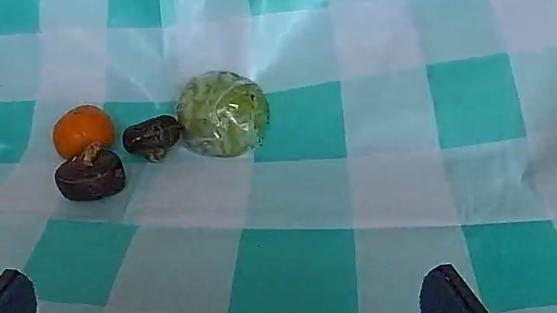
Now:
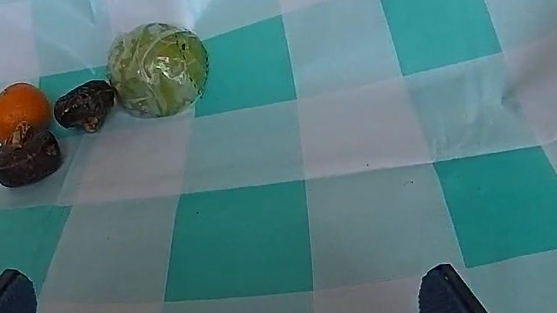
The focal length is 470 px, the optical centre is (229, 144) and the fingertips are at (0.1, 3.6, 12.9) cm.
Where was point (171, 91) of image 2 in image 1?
[236, 136]
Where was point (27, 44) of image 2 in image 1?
[97, 69]
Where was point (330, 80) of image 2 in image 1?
[378, 145]
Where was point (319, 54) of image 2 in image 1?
[370, 121]
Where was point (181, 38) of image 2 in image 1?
[250, 89]
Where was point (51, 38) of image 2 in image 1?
[121, 67]
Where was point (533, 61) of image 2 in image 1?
[552, 147]
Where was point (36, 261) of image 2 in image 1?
[100, 271]
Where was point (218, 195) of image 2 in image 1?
[276, 233]
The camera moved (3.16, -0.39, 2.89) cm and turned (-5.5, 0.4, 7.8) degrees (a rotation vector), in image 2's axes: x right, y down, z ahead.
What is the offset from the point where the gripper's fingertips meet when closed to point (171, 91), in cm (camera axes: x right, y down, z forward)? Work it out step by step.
In image 1: (236, 136)
Lens distortion: small
With the camera's turn undone = (236, 136) rotated by (5.5, -0.4, -7.8) degrees = (229, 90)
Parallax in x = 229 - 171 = 58 px
Pixels from centre = 229 - 229 = 0 px
Depth = (focal length * move right - pixels from centre * move ahead) / parallax = (470 * 3.16 - 0 * 2.89) / 58 = (1485.2 - 0) / 58 = 1485.2 / 58 = 25.6 cm
Right of the camera = (x - centre x) * depth / focal length = (171 - 229) * 25.6 / 470 = -3.2 cm
Down from the camera = (y - centre y) * depth / focal length = (91 - 144) * 25.6 / 470 = -2.9 cm
Offset = (right, down, depth) - fingertips = (-3.2, -2.9, 25.6) - (0.1, 3.6, 12.9) = (-3.3, -6.5, 12.7) cm
Between the fingers? no
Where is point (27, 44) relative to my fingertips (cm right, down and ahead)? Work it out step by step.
In image 1: (97, 69)
Lens distortion: too large to triangulate
Estimated depth ~ 30.6 cm
Right of the camera ~ -14.3 cm
Down from the camera ~ -7.1 cm
Offset = (right, down, depth) - fingertips = (-14.3, -7.1, 30.6) - (0.1, 3.6, 12.9) = (-14.4, -10.7, 17.7) cm
Between the fingers? no
